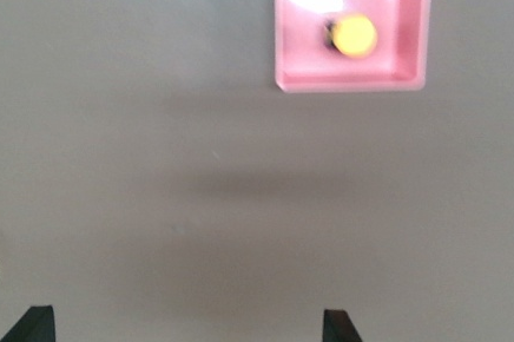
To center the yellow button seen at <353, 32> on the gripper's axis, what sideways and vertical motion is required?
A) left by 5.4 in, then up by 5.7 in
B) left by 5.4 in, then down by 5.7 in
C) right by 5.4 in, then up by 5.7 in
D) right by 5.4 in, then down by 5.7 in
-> C) right by 5.4 in, then up by 5.7 in
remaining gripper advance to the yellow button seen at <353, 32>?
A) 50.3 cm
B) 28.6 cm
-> B) 28.6 cm
